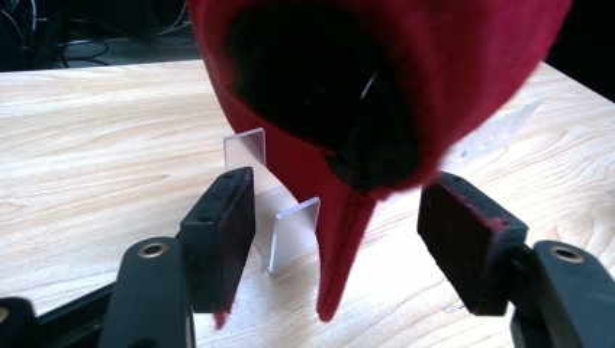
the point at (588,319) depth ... 51mm
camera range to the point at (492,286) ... 77mm
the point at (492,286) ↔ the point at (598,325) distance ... 27mm
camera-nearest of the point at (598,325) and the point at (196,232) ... The point at (598,325)
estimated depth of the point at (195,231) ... 72mm
